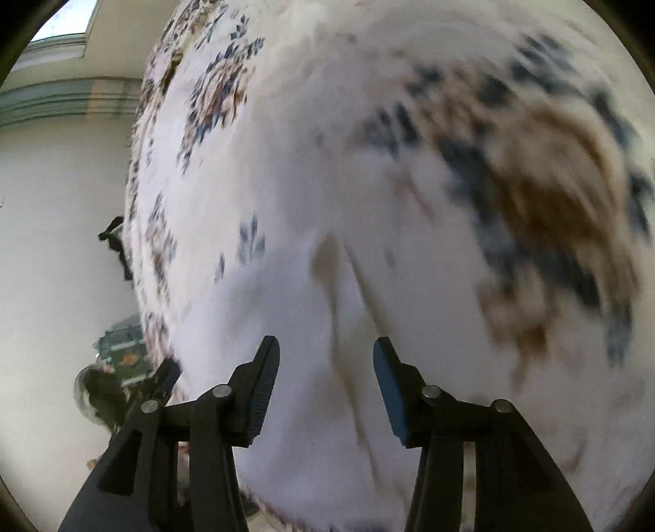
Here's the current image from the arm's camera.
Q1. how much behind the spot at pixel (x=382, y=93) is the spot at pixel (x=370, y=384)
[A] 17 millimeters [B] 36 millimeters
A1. B

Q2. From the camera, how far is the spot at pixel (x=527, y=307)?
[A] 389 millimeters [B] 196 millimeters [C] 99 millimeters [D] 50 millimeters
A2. C

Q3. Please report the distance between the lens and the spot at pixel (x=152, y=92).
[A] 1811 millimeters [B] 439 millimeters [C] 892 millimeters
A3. B

